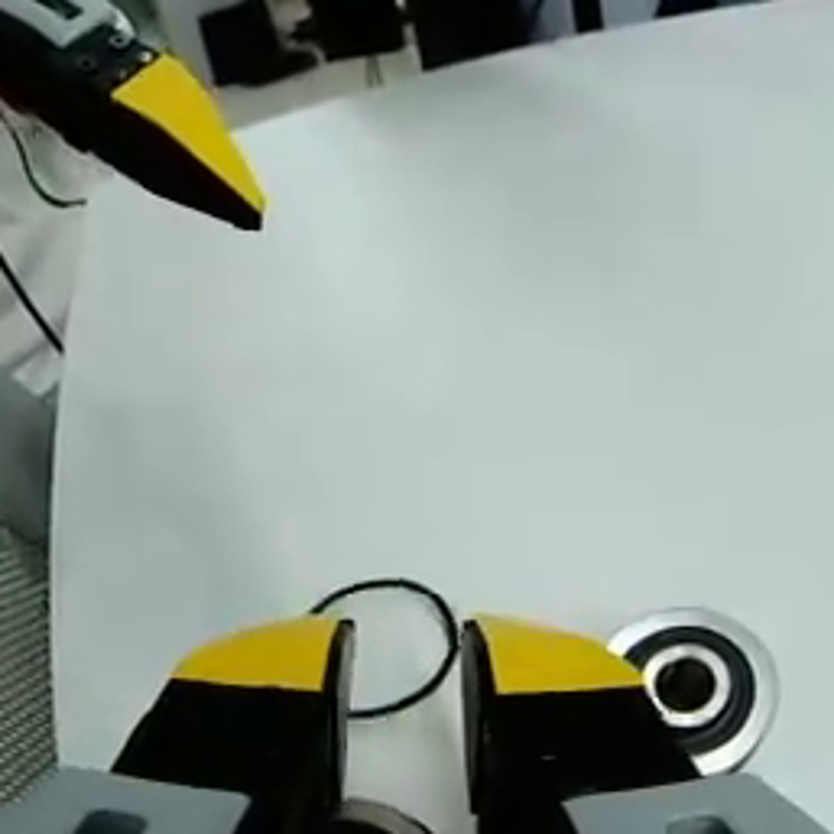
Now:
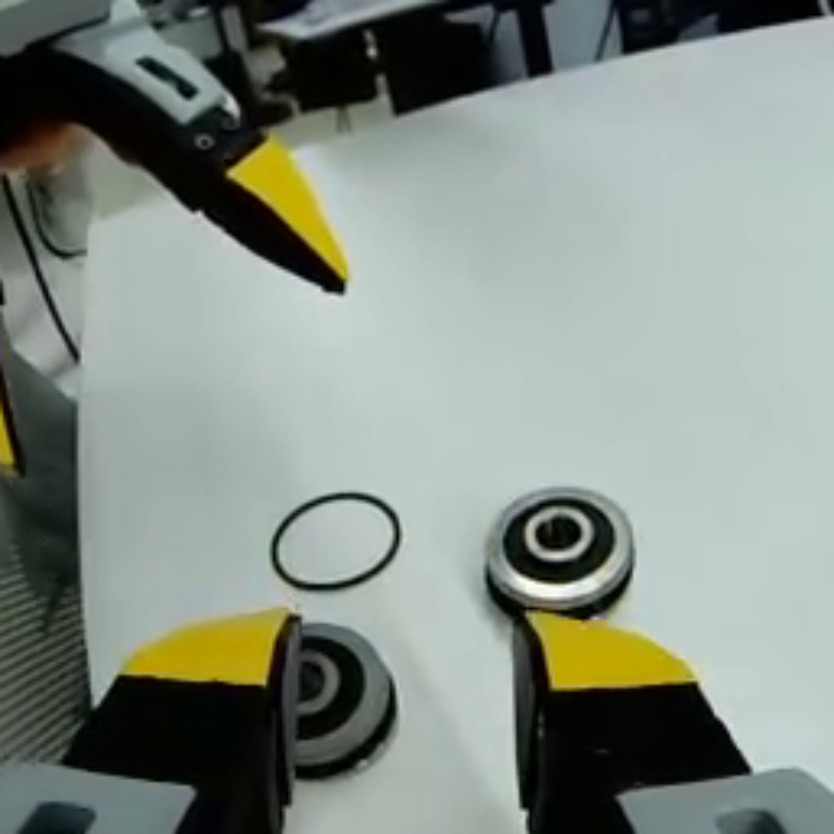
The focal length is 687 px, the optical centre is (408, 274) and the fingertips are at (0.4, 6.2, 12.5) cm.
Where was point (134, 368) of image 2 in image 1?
[114, 361]
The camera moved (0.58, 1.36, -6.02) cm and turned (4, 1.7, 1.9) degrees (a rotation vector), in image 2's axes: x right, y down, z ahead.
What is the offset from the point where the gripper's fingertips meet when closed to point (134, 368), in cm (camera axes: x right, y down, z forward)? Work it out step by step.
Same point in image 1: (114, 361)
Lens distortion: noticeable, but triangulation still works here
With the camera's turn undone = (114, 361) rotated by (-4, -1.7, -1.9) degrees = (90, 422)
Shift in y = 422 - 368 = 54 px
Pixels from centre = 422 - 274 = 148 px
Depth = (focal length * move down - pixels from centre * move ahead) / shift = (687 * 1.36 - 148 * (-6.02)) / 54 = (934.32 - (-890.96)) / 54 = 1825.28 / 54 = 33.8 cm
Right of the camera ~ -14.3 cm
Down from the camera ~ 4.9 cm
Offset = (right, down, depth) - fingertips = (-14.3, 4.9, 33.8) - (0.4, 6.2, 12.5) = (-14.7, -1.3, 21.3) cm
Between the fingers? no
